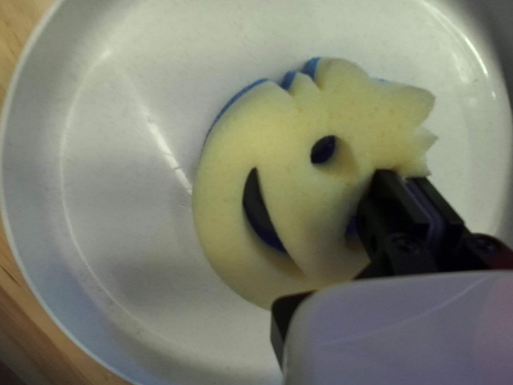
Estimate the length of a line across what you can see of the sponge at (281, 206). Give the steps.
True span ≈ 10.3 cm
Endpoints: (228, 285), (370, 77)
Apparent span = √((370 - 228)² + (285 - 77)²) = 252 px
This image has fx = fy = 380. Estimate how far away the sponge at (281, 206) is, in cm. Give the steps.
Depth = focal length · true span / apparent span = 380 · 10.3 / 252 = 15.5 cm
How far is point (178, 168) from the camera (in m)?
0.182
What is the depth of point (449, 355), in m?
0.064
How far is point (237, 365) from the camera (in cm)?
22.9
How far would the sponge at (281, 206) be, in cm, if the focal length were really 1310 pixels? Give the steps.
Depth = focal length · true span / apparent span = 1310 · 10.3 / 252 = 53.5 cm
